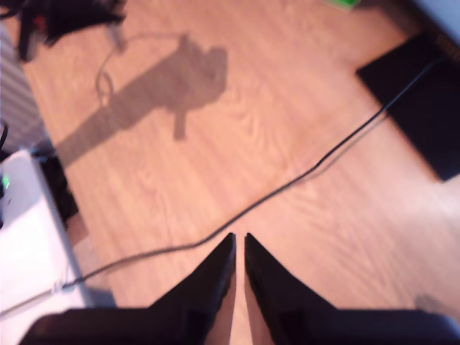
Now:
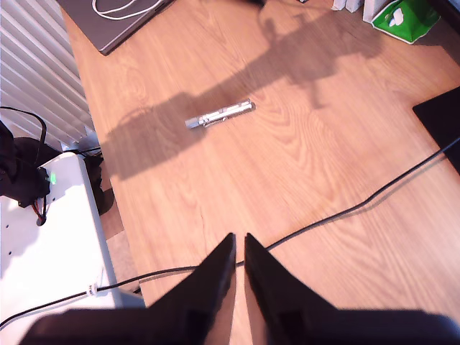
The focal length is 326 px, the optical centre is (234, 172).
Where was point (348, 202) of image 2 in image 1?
[301, 169]
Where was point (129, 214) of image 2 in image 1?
[89, 207]
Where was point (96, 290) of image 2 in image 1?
[62, 286]
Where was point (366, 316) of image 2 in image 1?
on the gripper
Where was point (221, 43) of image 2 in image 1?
[166, 25]
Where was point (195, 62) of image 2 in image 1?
[142, 46]
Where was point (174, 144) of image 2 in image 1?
[128, 132]
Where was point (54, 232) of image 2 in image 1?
[15, 234]
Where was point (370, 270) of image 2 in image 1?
[325, 231]
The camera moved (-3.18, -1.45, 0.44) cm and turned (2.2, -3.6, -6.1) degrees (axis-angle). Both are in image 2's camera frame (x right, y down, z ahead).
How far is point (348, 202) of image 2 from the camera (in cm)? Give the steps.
In image 1: (301, 169)
Lens distortion: small
With the camera's turn undone = (301, 169) rotated by (-2.2, 3.6, 6.1) degrees = (322, 190)
Shift in x = 322 − 348 = -26 px
Pixels from centre = 322 − 234 = 88 px
Depth = (focal length × move right − pixels from centre × move ahead) / shift = (326 × (-3.18) − 88 × 0.44) / (-26) = (-1036.68 − 38.72) / (-26) = -1075.4 / (-26) = 41.4 cm
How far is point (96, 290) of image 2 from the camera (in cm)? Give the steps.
In image 1: (62, 286)
Lens distortion: small
With the camera's turn undone = (62, 286) rotated by (-2.2, 3.6, 6.1) degrees = (74, 279)
Shift in x = 74 − 96 = -22 px
Pixels from centre = 74 − 234 = -160 px
Depth = (focal length × move right − pixels from centre × move ahead) / shift = (326 × (-3.18) − (-160) × 0.44) / (-22) = (-1036.68 − (-70.4)) / (-22) = -966.28 / (-22) = 43.9 cm
